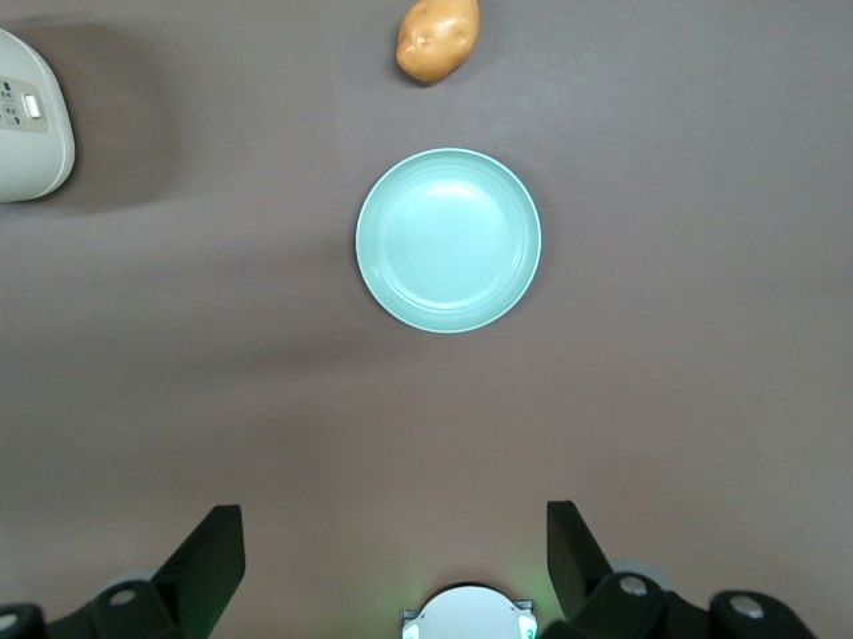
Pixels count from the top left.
Check whether the camera can see a potato. (Y/N)
=> Y
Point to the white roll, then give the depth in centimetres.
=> I can't see the white roll here.
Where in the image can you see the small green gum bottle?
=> This photo doesn't show any small green gum bottle.
